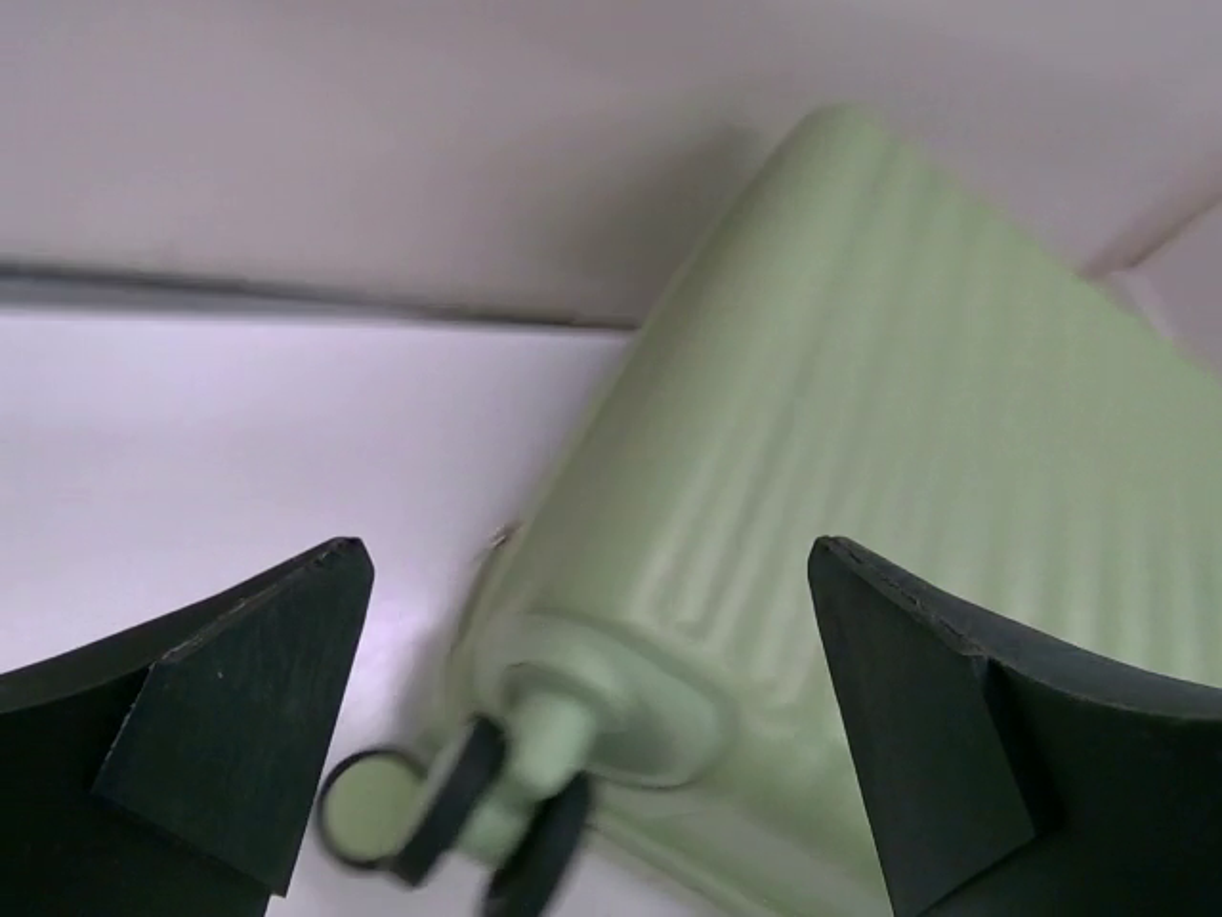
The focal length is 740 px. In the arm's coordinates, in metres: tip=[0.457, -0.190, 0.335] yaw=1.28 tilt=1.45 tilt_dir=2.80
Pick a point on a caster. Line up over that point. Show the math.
Caster: pixel (375, 803)
Where the gripper would land: (366, 769)
Error right in the picture ≈ 0.007 m
Error up in the picture ≈ -0.015 m
Picture right, in the arm's axes = (cos(yaw), sin(yaw)) = (cos(1.28), sin(1.28)) = (0.287, 0.958)
Picture up, in the arm's axes = (-sin(yaw), cos(yaw)) = (-0.958, 0.287)
Move = error right * picture right + error up * picture up = 0.007 * (0.287, 0.958) + (-0.015) * (-0.958, 0.287) = (0.016, 0.002) m
New position = tip + move = (0.457, -0.190) + (0.016, 0.002) = (0.473, -0.188) m
Distance to move = sqrt(0.016^2 + 0.002^2) = 0.016 m
Lined up already (within 0.02 m)? 0.016 < 0.02, so yes
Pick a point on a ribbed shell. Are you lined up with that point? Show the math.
Ribbed shell: pixel (898, 383)
Where the gripper would land: (366, 769)
Error right in the picture ≈ 0.187 m
Error up in the picture ≈ 0.144 m
Picture right, in the arm's axes = (cos(yaw), sin(yaw)) = (cos(1.28), sin(1.28)) = (0.287, 0.958)
Picture up, in the arm's axes = (-sin(yaw), cos(yaw)) = (-0.958, 0.287)
Move = error right * picture right + error up * picture up = 0.187 * (0.287, 0.958) + 0.144 * (-0.958, 0.287) = (-0.084, 0.220) m
New position = tip + move = (0.457, -0.190) + (-0.084, 0.220) = (0.373, 0.030) m
Distance to move = sqrt((-0.084)^2 + 0.220^2) = 0.235 m
Lined up (within 0.02 m)? 0.235 >= 0.02, so no
